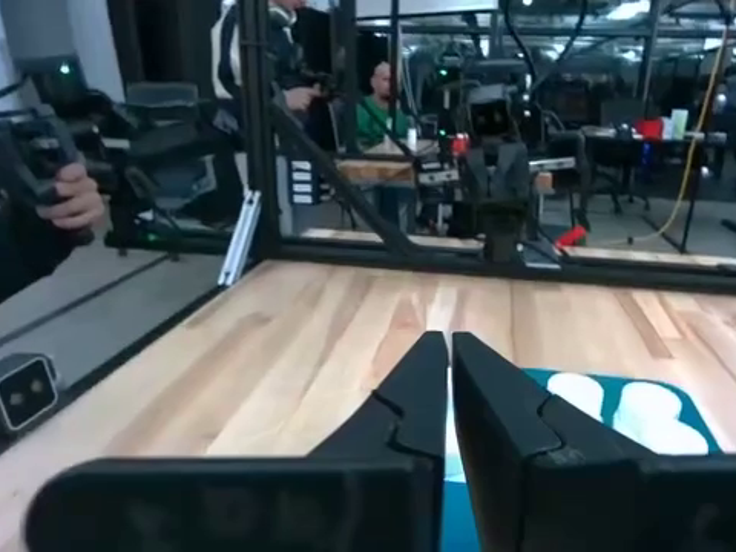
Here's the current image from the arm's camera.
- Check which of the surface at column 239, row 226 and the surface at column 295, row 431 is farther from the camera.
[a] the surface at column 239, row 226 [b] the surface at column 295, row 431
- a
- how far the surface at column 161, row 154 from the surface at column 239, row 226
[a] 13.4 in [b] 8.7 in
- b
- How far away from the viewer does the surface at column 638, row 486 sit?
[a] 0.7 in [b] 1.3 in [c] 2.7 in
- b
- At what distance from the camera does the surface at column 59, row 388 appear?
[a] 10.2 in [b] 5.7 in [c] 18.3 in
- c
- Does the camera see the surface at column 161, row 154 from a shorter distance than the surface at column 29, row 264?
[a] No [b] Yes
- a
